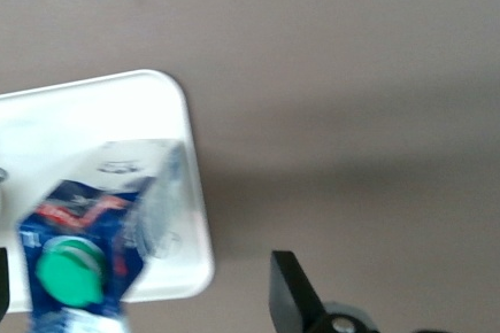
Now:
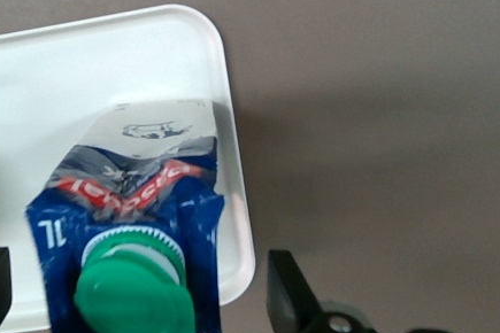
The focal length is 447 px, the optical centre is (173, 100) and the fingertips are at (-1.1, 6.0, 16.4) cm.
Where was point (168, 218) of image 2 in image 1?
[95, 233]
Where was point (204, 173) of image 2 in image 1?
[127, 206]
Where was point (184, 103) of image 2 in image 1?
[152, 144]
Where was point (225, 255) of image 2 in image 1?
[189, 256]
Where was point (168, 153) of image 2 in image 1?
[115, 188]
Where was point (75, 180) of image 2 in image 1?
[50, 207]
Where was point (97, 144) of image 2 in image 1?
[75, 178]
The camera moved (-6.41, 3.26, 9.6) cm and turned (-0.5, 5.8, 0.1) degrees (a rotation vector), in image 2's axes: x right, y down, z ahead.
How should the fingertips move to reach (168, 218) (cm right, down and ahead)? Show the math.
Same point in image 1: (95, 233)
Lens distortion: small
Corrected for the turn = (95, 233) rotated by (0.5, -5.8, -0.1) degrees = (48, 232)
Shift in x = 48 − 168 = -120 px
Pixels from centre = 48 − 173 = -125 px
Depth = (focal length × move right − pixels from centre × move ahead) / shift = (447 × (-6.41) − (-125) × 9.6) / (-120) = (-2865.27 − (-1200)) / (-120) = -1665.27 / (-120) = 13.9 cm
Right of the camera = (x − centre x) × depth / focal length = (168 − 173) × 13.9 / 447 = -0.2 cm
Down from the camera = (y − centre y) × depth / focal length = (218 − 100) × 13.9 / 447 = 3.7 cm
From the fingertips = (right, down, depth) − fingertips = (-0.2, 3.7, 13.9) − (-1.1, 6.0, 16.4) = (0.9, -2.3, -2.5) cm
Would the fingertips close on that exact spot? no
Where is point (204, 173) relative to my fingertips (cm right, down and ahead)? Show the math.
Same point in image 1: (127, 206)
Lens distortion: small
Corrected for the turn = (127, 206) rotated by (0.5, -5.8, -0.1) degrees = (81, 204)
Shift in x = 81 − 204 = -123 px
Pixels from centre = 81 − 173 = -92 px
Depth = (focal length × move right − pixels from centre × move ahead) / shift = (447 × (-6.41) − (-92) × 9.6) / (-123) = (-2865.27 − (-883.2)) / (-123) = -1982.07 / (-123) = 16.1 cm
Right of the camera = (x − centre x) × depth / focal length = (204 − 173) × 16.1 / 447 = 1.1 cm
Down from the camera = (y − centre y) × depth / focal length = (173 − 100) × 16.1 / 447 = 2.6 cm
From the fingertips = (right, down, depth) − fingertips = (1.1, 2.6, 16.1) − (-1.1, 6.0, 16.4) = (2.2, -3.4, -0.3) cm
Would the fingertips close on that exact spot? no
